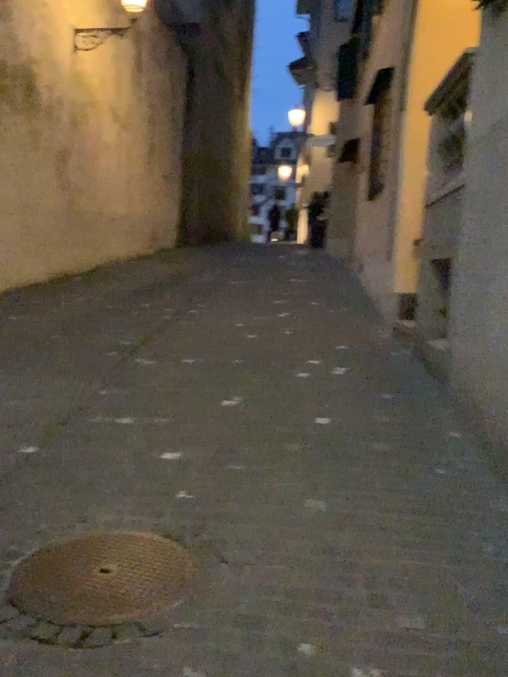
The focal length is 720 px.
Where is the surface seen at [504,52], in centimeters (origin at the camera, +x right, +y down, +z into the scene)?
(139, -158, 397)

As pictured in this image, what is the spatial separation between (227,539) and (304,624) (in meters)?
0.67

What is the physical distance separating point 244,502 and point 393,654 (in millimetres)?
1250

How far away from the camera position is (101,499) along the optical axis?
3539mm

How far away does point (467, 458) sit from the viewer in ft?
13.7

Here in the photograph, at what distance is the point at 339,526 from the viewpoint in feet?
10.8

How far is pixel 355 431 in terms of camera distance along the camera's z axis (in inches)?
181

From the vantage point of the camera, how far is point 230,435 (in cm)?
451

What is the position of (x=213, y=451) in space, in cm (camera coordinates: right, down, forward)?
(-24, 66, 422)

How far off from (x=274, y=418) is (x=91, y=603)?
7.83 feet

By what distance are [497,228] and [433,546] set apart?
190 cm

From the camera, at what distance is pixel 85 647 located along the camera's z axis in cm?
238

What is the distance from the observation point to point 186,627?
2510 millimetres

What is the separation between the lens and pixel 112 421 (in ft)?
15.4

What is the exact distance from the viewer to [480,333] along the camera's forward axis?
4.03 meters

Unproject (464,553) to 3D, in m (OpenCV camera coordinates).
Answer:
(0.88, 0.90, 3.09)
